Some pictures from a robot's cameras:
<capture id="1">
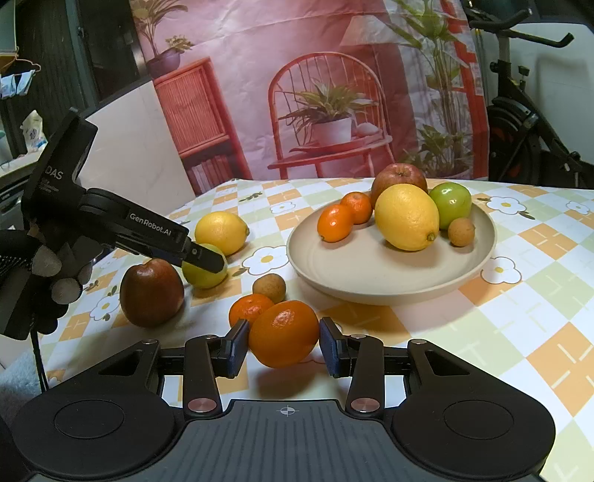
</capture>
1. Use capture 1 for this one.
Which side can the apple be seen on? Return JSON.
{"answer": "right"}
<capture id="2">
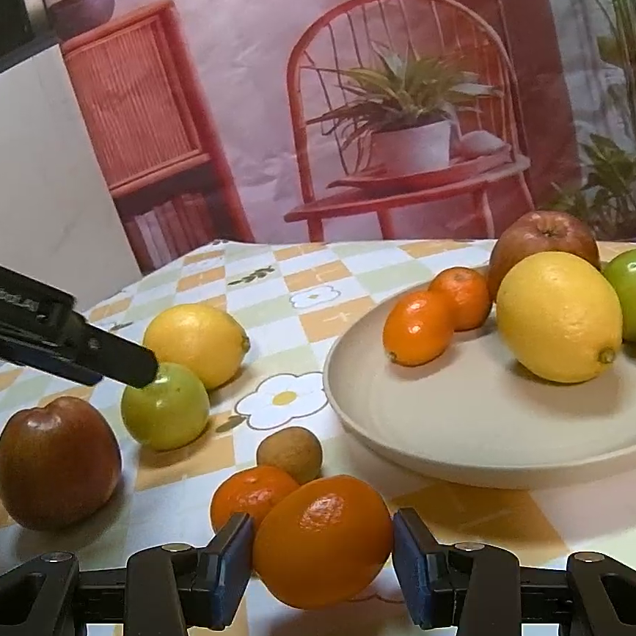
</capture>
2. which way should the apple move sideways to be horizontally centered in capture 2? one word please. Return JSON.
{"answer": "right"}
